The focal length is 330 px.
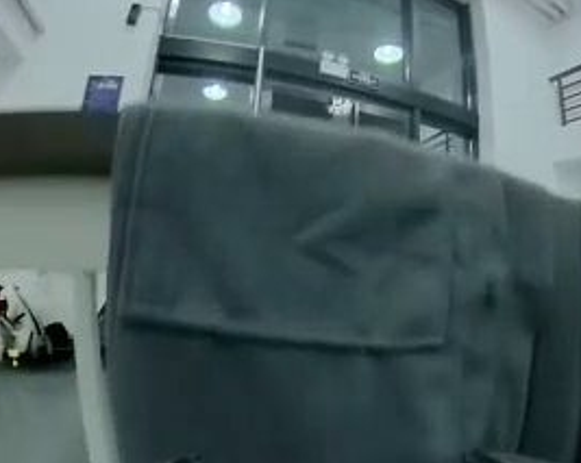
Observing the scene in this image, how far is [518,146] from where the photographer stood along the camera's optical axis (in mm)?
3367

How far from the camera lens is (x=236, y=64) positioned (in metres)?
2.931

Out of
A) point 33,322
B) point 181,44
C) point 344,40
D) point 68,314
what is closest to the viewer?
point 33,322

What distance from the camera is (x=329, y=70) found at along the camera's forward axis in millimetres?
3085

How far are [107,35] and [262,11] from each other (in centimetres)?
150.1

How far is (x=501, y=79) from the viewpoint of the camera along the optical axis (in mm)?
3421

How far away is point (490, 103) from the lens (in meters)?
3.390

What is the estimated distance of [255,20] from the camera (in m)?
3.135

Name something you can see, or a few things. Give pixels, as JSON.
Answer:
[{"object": "hanging cloth", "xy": [307, 320]}]

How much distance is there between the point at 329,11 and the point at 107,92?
7.874ft

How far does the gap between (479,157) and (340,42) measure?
2011 mm

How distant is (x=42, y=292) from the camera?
84.22 inches

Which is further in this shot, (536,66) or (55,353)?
(536,66)

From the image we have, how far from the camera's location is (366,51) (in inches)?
134.37

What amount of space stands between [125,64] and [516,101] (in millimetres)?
4117

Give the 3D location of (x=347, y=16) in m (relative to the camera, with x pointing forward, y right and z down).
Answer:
(3.409, 0.560, -2.409)

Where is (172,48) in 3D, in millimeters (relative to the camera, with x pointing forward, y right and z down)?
(2806, -1052, -1639)

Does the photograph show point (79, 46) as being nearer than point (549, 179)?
Yes
